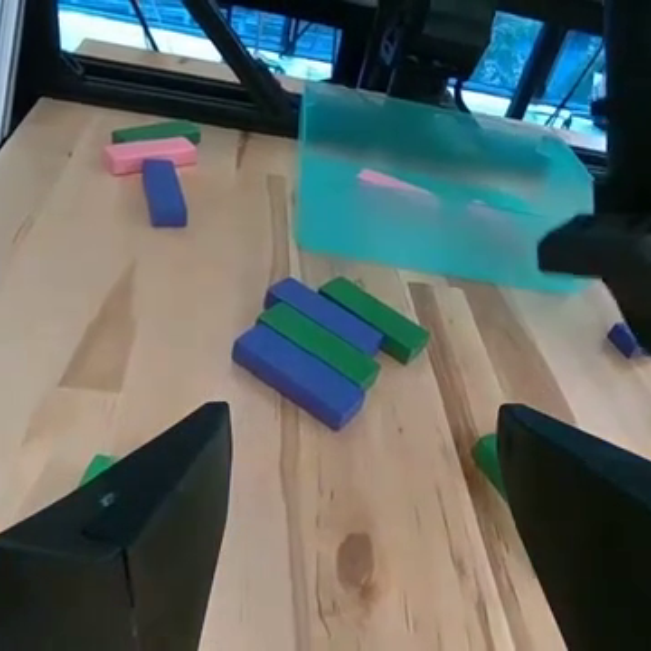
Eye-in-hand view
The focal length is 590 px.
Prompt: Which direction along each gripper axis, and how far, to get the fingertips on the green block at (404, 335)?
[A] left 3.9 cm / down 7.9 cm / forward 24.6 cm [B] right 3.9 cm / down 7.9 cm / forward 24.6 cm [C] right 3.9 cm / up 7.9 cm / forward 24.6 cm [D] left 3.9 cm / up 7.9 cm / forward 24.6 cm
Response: B

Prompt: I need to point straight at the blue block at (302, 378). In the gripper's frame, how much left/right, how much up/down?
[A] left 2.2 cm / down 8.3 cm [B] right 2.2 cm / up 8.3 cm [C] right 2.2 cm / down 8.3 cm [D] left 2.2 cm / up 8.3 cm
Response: A

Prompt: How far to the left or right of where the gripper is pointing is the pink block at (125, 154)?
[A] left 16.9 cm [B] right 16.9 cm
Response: A

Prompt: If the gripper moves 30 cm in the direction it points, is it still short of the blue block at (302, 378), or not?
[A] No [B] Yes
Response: A

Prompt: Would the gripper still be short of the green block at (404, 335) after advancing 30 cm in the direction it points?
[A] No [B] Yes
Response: A

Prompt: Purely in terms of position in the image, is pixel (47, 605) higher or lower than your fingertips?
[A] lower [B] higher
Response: A

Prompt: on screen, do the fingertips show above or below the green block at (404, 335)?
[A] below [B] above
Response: A

